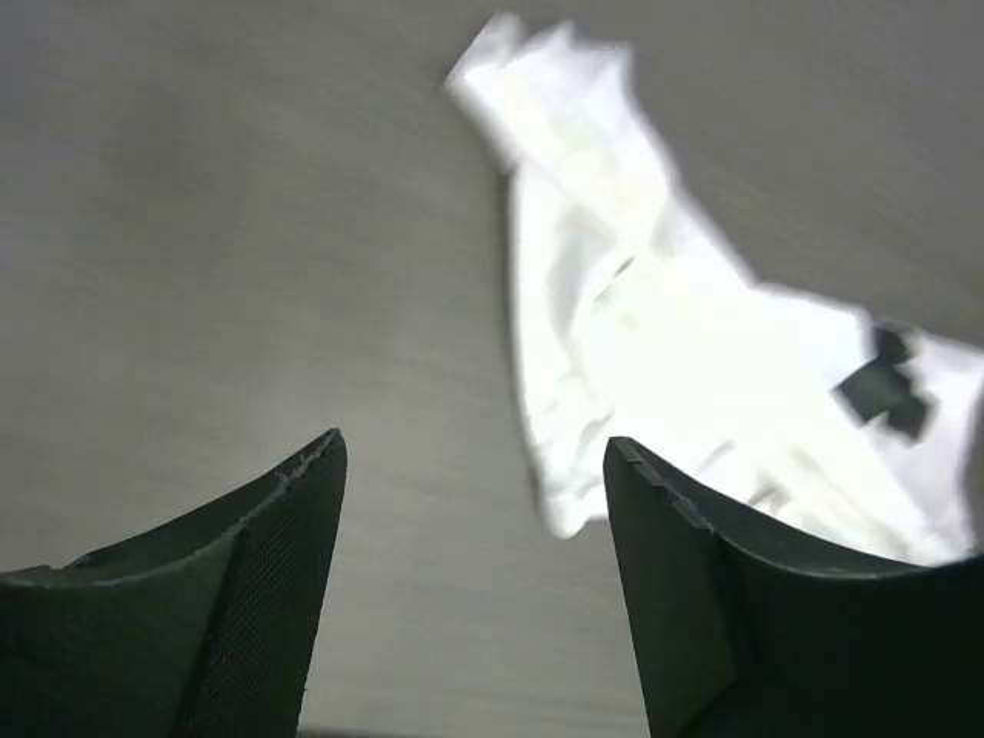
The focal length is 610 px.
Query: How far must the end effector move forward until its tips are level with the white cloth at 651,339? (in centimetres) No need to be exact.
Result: 20 centimetres
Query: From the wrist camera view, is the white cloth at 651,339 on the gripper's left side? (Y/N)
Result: N
